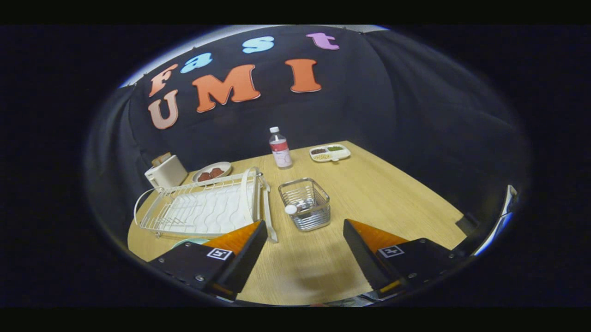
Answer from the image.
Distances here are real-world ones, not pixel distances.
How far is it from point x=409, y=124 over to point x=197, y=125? A straight line from point x=409, y=124 to point x=197, y=125 would be 114.5cm long.
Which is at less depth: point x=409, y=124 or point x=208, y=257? Between point x=409, y=124 and point x=208, y=257, the one more in the foreground is point x=208, y=257.
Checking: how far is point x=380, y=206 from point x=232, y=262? The estimated distance from point x=232, y=262 to point x=380, y=206 is 32.3cm.
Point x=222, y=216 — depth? The distance between the lens and point x=222, y=216 is 33.8cm.
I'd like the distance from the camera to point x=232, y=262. From where the picture was taken, point x=232, y=262 is about 7.0cm away.
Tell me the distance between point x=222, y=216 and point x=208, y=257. The estimated distance from point x=208, y=257 to point x=222, y=216 is 31.6cm.
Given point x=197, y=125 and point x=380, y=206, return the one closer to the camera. When point x=197, y=125 and point x=380, y=206 are compared by distance to the camera, the closer is point x=380, y=206.
